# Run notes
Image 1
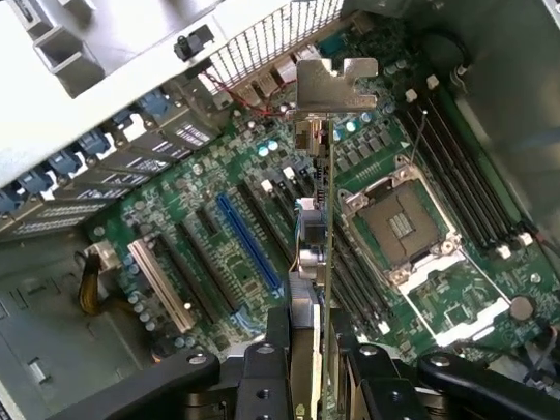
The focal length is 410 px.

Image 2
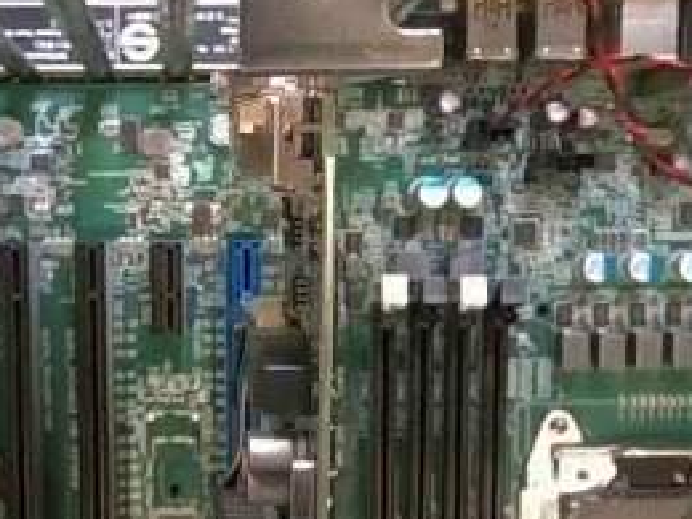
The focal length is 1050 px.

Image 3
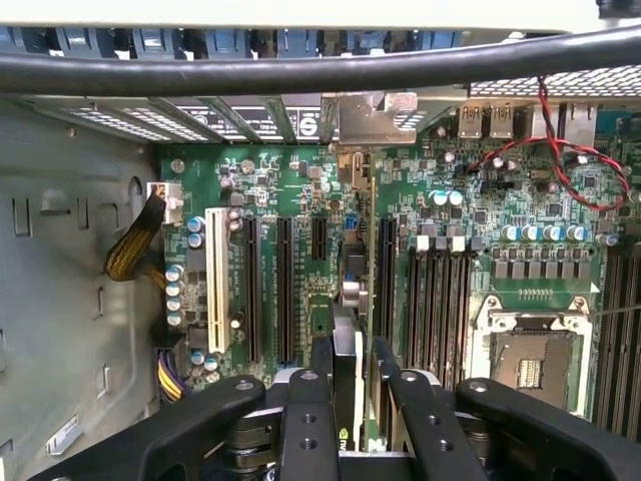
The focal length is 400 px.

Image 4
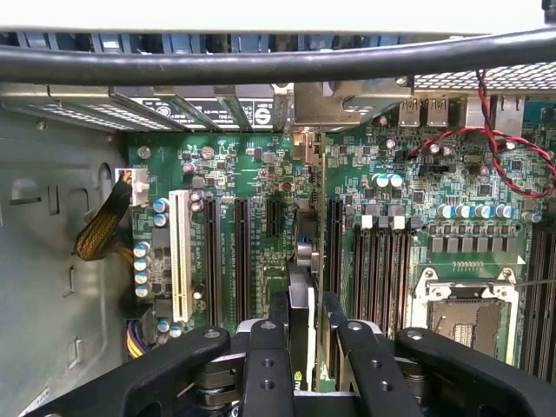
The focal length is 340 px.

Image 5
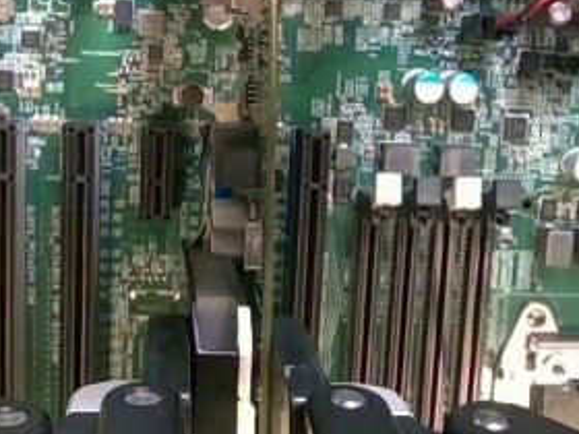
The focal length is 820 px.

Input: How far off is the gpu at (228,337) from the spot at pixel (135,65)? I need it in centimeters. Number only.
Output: 9.8
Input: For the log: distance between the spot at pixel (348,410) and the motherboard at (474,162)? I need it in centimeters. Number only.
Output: 12.9
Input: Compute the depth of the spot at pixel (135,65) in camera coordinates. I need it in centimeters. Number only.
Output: 21.2
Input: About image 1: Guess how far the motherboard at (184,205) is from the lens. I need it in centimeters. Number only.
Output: 34.5
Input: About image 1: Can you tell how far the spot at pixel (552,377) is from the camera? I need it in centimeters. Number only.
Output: 31.8
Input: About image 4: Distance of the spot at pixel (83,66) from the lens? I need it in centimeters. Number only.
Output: 7.3
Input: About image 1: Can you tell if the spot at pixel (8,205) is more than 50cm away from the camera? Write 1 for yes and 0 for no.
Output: 0
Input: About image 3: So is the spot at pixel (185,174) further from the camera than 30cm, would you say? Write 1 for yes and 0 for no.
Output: 0
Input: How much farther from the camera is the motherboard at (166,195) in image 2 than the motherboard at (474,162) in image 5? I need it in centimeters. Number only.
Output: 5.3
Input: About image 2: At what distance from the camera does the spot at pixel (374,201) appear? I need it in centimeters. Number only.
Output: 29.2
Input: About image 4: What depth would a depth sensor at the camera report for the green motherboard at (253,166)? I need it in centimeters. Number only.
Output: 22.7
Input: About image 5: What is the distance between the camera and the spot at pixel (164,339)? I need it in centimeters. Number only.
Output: 14.2
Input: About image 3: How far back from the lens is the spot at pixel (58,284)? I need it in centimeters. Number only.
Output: 15.6
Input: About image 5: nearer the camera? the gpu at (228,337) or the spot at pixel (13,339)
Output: gpu at (228,337)
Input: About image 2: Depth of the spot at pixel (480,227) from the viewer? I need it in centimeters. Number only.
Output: 29.6
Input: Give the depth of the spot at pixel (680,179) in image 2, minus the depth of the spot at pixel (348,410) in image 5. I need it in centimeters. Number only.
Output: 18.5
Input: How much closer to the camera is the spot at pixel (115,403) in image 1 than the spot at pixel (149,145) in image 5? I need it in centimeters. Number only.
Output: 13.1
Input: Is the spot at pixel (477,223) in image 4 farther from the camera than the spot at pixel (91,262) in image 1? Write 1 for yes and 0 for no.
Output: 0
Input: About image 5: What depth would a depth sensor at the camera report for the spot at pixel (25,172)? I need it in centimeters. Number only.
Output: 21.3
